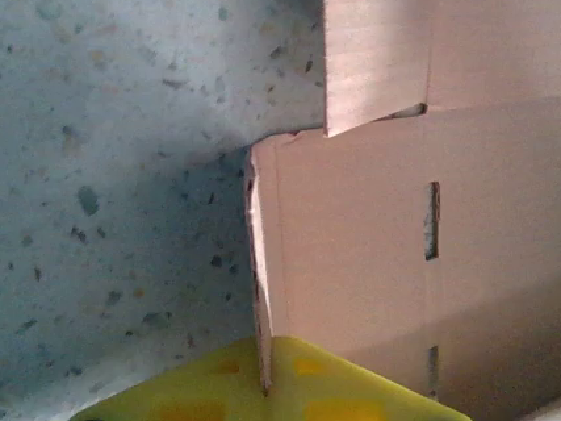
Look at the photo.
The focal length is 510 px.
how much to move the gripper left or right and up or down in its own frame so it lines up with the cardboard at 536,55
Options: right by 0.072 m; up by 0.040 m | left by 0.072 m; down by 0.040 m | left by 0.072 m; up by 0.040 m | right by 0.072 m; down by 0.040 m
right by 0.072 m; up by 0.040 m

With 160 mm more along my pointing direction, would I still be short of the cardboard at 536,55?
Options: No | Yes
No

